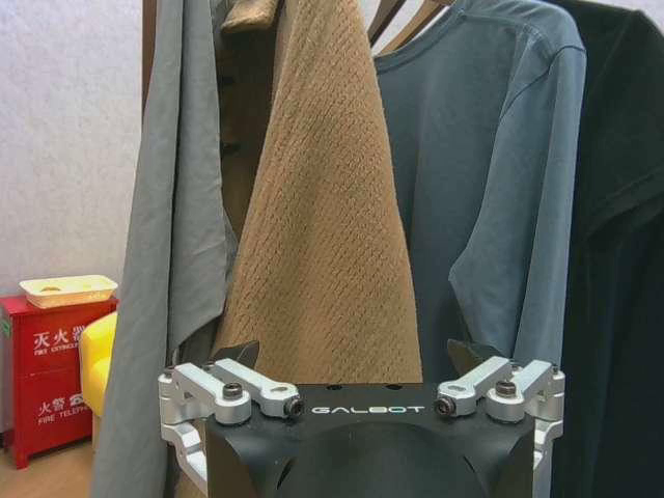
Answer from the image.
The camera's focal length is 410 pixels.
<question>Estimate how far from the lens point (18, 430) is.</question>
<answer>119.5 cm</answer>
<question>How far off is point (8, 174) from whoever took this picture?</question>
<answer>111.6 cm</answer>
<question>How far is point (8, 174) to point (50, 204)?</question>
<answer>12.3 cm</answer>
